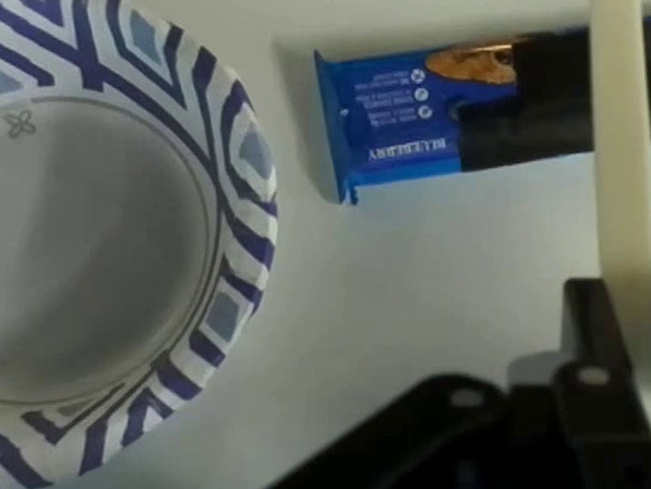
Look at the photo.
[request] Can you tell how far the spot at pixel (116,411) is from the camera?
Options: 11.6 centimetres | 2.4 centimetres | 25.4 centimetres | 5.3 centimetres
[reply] 25.4 centimetres
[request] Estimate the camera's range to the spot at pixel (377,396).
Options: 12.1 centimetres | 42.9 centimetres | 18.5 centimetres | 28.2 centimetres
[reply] 28.2 centimetres
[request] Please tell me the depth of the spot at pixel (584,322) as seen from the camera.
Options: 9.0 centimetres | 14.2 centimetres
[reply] 14.2 centimetres
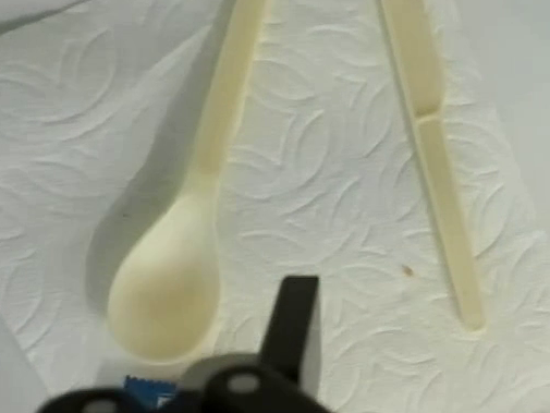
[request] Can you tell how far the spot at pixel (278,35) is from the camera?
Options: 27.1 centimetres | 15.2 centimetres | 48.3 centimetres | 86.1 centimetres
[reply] 27.1 centimetres
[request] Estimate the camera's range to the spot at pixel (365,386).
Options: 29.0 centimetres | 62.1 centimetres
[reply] 29.0 centimetres
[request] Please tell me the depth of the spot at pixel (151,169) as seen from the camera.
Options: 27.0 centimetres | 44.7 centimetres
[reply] 27.0 centimetres
